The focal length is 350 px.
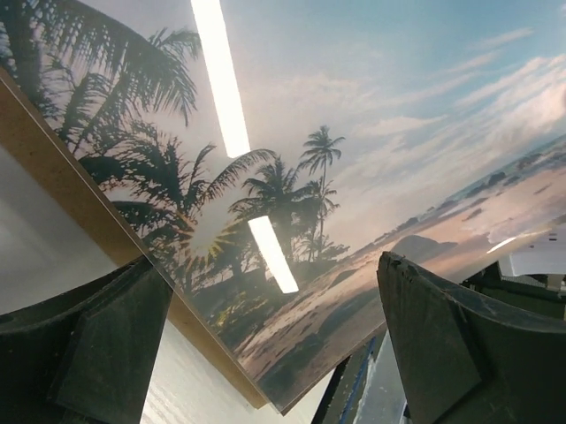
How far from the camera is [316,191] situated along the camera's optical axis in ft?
0.551

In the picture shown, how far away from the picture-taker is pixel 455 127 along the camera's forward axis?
195mm

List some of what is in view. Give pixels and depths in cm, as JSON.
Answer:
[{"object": "brown board", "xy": [62, 177], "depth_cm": 12.5}]

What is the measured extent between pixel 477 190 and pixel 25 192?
24.6 cm

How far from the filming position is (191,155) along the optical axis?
12.8cm

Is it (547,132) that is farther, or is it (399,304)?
(547,132)

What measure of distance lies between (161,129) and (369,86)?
0.093m

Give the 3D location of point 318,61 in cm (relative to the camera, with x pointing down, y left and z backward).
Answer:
(-6.1, -1.4, -13.8)

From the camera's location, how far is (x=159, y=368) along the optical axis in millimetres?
178

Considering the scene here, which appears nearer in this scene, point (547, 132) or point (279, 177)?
point (279, 177)

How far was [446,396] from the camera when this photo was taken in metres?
0.089

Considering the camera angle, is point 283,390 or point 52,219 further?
point 283,390

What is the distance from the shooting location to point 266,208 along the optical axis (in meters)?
0.157

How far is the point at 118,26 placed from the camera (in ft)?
0.333

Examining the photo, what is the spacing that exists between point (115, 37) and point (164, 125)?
0.096ft

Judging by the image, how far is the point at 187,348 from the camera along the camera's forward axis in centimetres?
19.3

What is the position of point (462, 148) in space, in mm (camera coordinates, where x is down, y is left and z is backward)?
(-39, -106, -206)

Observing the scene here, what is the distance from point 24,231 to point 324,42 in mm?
130
